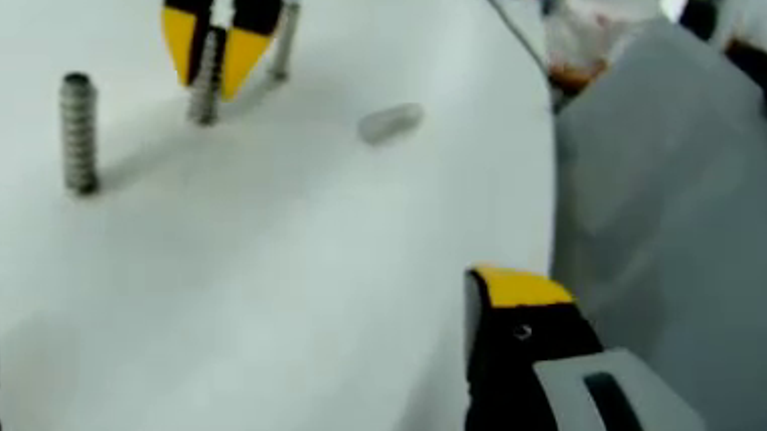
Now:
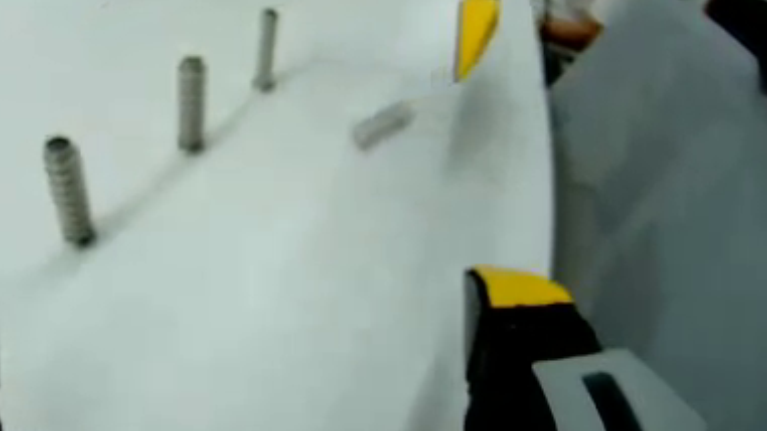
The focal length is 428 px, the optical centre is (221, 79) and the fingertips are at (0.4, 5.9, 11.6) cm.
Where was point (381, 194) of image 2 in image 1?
[387, 189]
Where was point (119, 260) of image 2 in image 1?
[122, 218]
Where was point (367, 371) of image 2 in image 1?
[363, 357]
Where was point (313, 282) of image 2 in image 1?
[313, 262]
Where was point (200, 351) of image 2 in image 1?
[194, 315]
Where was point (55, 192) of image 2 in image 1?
[65, 129]
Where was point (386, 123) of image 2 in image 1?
[395, 122]
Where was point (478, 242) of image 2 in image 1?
[479, 241]
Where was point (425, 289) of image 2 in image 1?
[425, 283]
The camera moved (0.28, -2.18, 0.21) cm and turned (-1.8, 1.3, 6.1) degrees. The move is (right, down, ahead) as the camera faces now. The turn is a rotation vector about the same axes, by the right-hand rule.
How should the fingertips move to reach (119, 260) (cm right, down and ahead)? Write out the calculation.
In image 1: (122, 218)
Lens distortion: too large to triangulate
Estimated depth ≈ 17.6 cm
Right of the camera ≈ -4.6 cm
Down from the camera ≈ 8.1 cm
From the fingertips = (right, down, depth) - fingertips = (-4.6, 8.1, 17.6) - (0.4, 5.9, 11.6) = (-5.0, 2.2, 6.0) cm
If I closed now, would that point be between the fingertips? no
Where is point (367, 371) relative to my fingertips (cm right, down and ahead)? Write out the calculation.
In image 1: (363, 357)
Lens distortion: too large to triangulate
Estimated depth ≈ 13.1 cm
Right of the camera ≈ 5.7 cm
Down from the camera ≈ 11.3 cm
From the fingertips = (right, down, depth) - fingertips = (5.7, 11.3, 13.1) - (0.4, 5.9, 11.6) = (5.3, 5.4, 1.5) cm
If I closed now, would that point be between the fingertips? no
